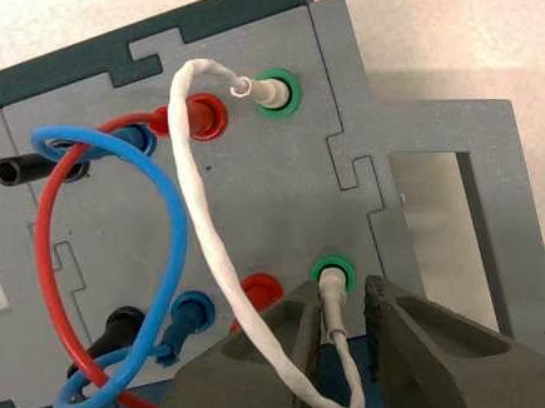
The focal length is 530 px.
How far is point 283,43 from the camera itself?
0.149 meters

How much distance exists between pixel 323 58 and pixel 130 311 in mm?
98

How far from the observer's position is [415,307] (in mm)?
96

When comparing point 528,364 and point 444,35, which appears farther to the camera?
point 444,35

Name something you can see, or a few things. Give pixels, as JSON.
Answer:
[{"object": "white wire", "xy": [198, 218]}]

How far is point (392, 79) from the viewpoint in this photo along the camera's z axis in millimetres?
228

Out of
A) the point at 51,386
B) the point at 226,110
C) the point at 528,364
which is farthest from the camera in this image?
the point at 51,386

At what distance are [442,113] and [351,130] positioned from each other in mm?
26

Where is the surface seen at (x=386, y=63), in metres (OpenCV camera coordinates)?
(0.050, -0.061, 0.227)

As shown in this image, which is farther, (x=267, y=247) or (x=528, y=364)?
(x=267, y=247)

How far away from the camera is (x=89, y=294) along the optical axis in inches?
6.88

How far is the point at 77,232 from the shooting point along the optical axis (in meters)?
0.171

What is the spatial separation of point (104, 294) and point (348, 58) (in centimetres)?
10.5

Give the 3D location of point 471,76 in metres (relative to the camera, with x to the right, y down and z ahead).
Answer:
(0.085, -0.054, 0.222)

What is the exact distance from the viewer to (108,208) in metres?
0.168

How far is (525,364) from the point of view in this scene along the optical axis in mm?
67

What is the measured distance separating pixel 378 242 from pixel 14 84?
0.390ft

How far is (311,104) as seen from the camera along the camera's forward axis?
151 mm
